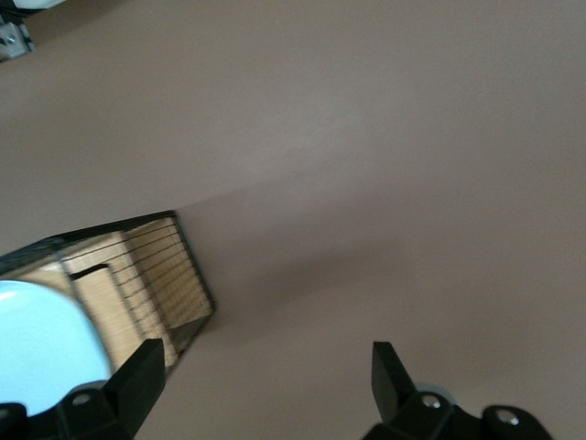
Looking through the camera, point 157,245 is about 43.5 centimeters away.
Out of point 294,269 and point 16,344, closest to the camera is point 16,344.
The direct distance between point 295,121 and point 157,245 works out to 24.5 centimeters.
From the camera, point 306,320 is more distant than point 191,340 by 10.1 centimeters.
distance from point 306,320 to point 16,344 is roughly 34.7 centimeters
